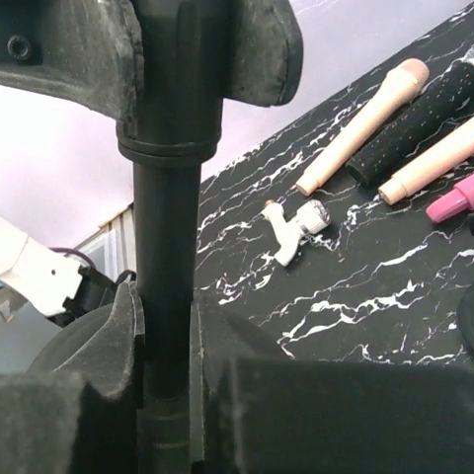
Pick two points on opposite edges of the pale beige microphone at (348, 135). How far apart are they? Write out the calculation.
True span ~ 23.3 cm
Endpoints: (296, 186), (423, 63)
Span in the image = sqrt((423 - 296)**2 + (186 - 63)**2) = 177 px
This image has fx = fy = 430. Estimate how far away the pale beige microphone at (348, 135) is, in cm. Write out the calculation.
Depth = focal length * true span / span in the image = 430 * 23.3 / 177 = 56.6 cm
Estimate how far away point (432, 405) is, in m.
0.03
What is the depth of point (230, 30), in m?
0.09
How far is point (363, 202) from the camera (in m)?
0.54
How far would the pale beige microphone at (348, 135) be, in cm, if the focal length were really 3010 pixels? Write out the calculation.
Depth = focal length * true span / span in the image = 3010 * 23.3 / 177 = 396.2 cm
